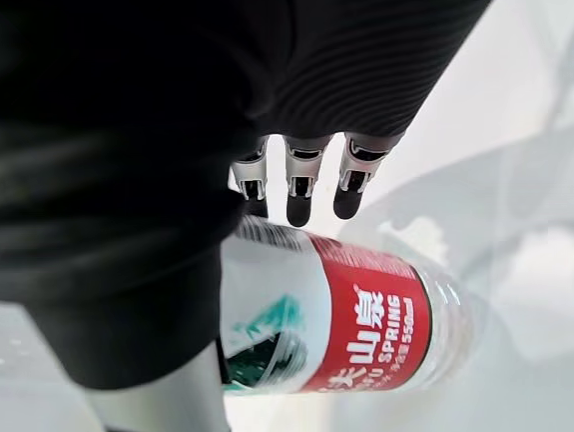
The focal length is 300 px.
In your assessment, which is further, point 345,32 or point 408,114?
point 408,114

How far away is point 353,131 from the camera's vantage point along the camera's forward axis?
86 mm

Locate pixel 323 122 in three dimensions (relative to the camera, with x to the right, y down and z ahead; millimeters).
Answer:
(9, -24, 79)

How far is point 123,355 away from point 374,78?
0.249 feet

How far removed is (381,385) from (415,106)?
4.08 inches

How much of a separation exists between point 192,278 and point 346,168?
0.087m

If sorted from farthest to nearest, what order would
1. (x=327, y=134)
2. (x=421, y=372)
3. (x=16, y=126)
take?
(x=421, y=372) > (x=327, y=134) > (x=16, y=126)

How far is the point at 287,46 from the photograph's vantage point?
5.2cm

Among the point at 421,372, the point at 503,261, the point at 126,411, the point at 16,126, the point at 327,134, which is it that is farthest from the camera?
the point at 503,261

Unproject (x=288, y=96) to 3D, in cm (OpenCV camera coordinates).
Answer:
(0.0, -2.5, 6.6)

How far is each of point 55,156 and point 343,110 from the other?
0.059 metres

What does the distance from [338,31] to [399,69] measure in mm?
18

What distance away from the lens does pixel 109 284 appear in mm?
51

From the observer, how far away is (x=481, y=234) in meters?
0.191

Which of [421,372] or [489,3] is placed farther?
[421,372]

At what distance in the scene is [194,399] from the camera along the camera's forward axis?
69mm

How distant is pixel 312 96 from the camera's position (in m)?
0.068

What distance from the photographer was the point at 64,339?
5.6 centimetres

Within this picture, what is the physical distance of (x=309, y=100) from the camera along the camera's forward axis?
0.069 metres

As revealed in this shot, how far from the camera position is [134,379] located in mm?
61

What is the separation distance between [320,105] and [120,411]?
8.3cm

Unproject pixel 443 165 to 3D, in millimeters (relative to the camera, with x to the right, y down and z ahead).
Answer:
(110, -35, 215)

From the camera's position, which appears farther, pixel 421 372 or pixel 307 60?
pixel 421 372
